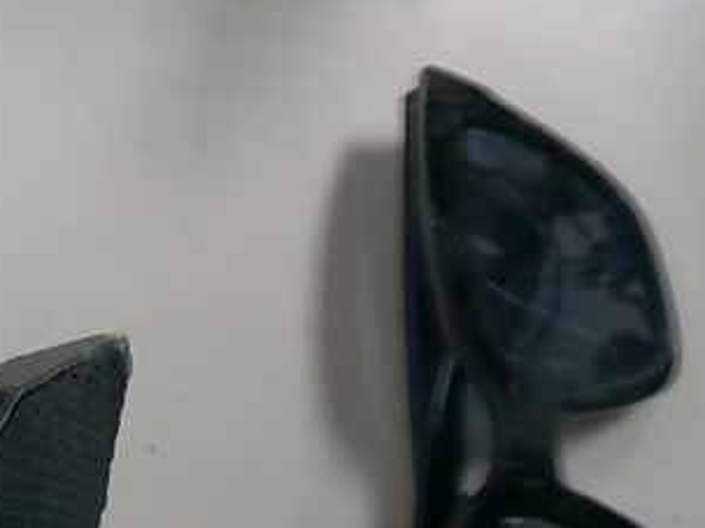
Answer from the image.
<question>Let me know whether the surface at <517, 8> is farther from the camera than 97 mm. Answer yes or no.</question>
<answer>yes</answer>
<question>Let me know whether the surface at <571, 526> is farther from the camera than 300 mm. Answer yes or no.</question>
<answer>no</answer>
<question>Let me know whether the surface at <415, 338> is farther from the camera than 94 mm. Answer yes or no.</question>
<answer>yes</answer>
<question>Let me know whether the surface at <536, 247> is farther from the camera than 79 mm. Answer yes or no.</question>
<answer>yes</answer>
